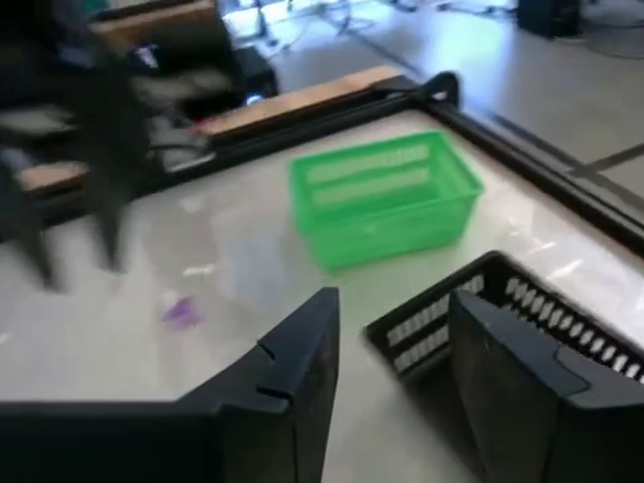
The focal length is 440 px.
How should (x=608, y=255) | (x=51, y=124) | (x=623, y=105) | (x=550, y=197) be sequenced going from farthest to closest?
1. (x=623, y=105)
2. (x=550, y=197)
3. (x=608, y=255)
4. (x=51, y=124)

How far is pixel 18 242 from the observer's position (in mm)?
170

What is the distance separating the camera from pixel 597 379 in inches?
2.40

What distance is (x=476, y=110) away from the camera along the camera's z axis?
2.31m

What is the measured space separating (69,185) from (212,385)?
1.871ft

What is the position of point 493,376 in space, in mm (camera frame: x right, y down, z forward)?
(32, 25, 78)

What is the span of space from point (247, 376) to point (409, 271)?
30.3 centimetres

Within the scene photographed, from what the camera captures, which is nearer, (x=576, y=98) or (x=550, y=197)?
(x=550, y=197)

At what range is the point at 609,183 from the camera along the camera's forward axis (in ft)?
5.47

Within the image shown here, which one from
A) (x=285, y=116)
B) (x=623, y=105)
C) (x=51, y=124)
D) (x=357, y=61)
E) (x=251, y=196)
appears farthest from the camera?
(x=357, y=61)

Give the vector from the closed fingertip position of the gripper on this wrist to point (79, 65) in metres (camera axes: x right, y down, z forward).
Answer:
(-0.121, -0.091, 0.081)

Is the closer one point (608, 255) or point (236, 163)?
point (608, 255)

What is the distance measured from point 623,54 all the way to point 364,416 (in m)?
3.24

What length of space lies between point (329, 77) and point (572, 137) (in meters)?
1.62

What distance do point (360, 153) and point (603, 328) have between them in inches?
10.26

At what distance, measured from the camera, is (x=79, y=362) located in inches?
13.74

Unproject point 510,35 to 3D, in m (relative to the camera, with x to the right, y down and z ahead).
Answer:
(1.405, -1.537, 3.104)

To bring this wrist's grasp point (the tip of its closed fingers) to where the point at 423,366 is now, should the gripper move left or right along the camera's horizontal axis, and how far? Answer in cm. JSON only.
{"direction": "right", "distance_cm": 4.6}

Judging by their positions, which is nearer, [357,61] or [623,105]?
[623,105]

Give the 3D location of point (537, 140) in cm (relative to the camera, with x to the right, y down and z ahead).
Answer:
(103.4, -48.7, 199.8)

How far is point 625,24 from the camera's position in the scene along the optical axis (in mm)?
2870

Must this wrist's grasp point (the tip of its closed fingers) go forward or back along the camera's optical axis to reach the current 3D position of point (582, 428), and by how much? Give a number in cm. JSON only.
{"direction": "back", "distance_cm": 5.5}

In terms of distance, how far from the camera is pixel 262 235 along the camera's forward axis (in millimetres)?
431

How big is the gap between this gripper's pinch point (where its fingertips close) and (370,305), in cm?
23.2

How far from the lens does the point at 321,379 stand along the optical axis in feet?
0.25

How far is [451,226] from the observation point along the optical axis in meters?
0.35

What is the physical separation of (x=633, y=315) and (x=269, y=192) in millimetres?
359
